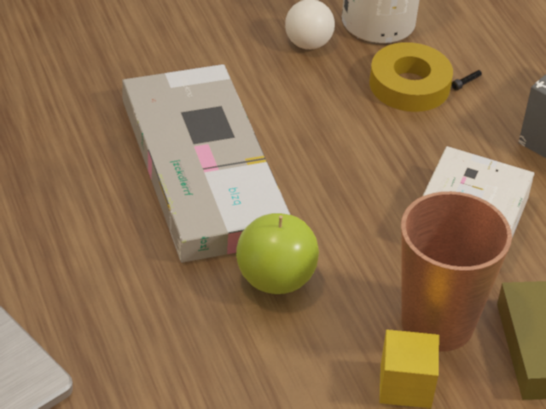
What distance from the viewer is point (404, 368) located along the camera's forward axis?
1064mm

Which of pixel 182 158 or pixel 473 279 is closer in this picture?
pixel 473 279

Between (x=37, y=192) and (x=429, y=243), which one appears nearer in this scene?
(x=429, y=243)

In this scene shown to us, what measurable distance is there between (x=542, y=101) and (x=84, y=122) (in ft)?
1.22

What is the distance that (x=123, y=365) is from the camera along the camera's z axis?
1.10 meters

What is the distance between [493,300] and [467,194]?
105 mm

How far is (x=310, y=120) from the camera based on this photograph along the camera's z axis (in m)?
1.30

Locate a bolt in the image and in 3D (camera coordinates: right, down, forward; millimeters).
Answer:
(465, 80), at (165, -106, 1336)

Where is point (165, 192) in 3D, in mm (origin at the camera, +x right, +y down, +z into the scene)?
(-82, -9, 1191)

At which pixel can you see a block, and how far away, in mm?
(409, 369), 1064 mm

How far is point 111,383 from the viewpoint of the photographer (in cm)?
108.7

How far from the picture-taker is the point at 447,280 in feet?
3.48

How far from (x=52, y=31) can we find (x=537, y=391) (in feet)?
1.78

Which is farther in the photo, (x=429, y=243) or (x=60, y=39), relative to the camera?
(x=60, y=39)

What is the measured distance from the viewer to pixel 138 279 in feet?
3.80

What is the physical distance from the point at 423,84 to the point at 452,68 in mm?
35

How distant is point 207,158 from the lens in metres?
1.22

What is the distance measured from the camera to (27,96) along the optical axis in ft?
4.26

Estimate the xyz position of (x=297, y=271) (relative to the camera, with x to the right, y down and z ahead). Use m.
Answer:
(0.018, 0.048, 1.124)
